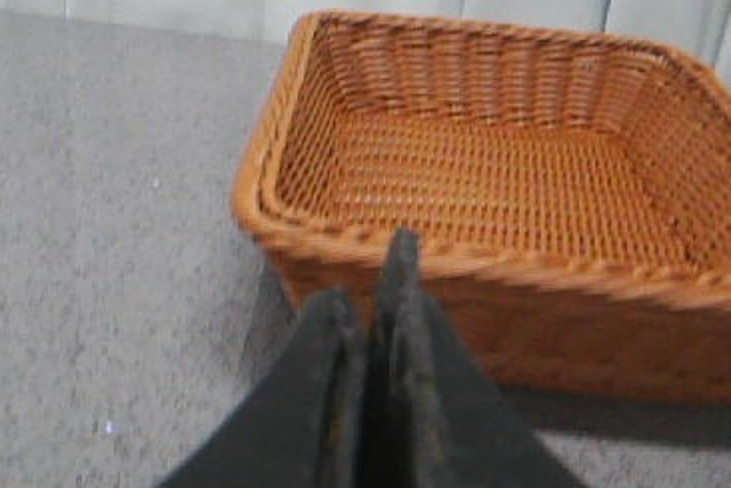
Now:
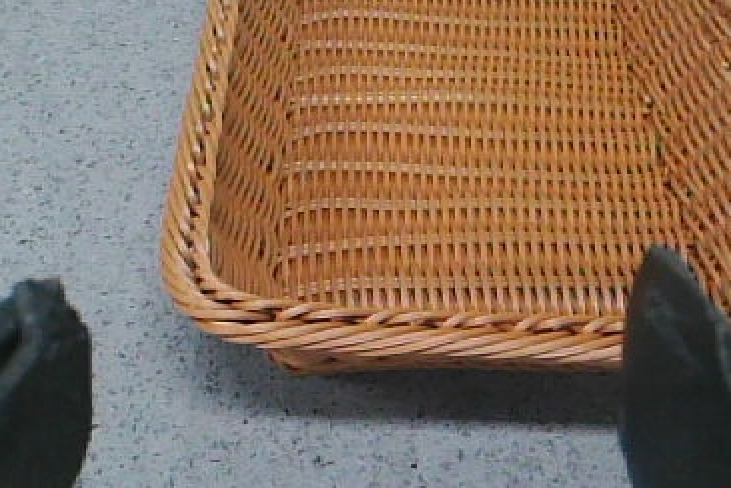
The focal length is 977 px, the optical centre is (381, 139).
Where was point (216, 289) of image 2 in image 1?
[282, 213]
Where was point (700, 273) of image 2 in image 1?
out of view
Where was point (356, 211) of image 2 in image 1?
hidden
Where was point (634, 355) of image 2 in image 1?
on the gripper
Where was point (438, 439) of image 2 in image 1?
hidden
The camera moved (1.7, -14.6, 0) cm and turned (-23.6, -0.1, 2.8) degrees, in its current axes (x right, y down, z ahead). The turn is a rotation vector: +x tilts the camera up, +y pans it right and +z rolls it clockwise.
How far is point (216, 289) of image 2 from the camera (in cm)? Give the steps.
Same point in image 1: (282, 213)
Lens distortion: small
With the camera's turn undone = (282, 213) rotated by (23.6, 0.1, -2.8) degrees = (272, -197)
Parallax in y = -197 − 289 = -486 px
Pixels from centre = -197 − 139 = -336 px
Depth = (focal length × move down − pixels from centre × move ahead) / parallax = (977 × (-14.6) − (-336) × 0) / (-486) = (-14264.2 − 0) / (-486) = -14264.2 / (-486) = 29.4 cm
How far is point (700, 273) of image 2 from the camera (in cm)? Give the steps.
Same point in image 1: out of view, so can't triangulate
Depth by eye ≈ 38.5 cm
